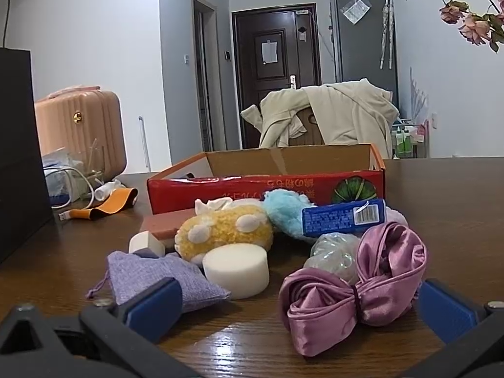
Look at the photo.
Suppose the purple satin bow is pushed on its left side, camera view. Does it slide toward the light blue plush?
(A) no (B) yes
A
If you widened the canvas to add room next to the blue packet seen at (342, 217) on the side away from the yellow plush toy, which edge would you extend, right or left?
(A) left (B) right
B
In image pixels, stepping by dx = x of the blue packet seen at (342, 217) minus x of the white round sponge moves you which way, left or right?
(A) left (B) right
B
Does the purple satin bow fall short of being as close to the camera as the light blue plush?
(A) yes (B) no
B
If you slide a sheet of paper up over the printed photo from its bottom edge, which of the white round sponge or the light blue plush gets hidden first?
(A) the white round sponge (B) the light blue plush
A
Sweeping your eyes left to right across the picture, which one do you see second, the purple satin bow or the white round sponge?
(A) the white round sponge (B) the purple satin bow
B
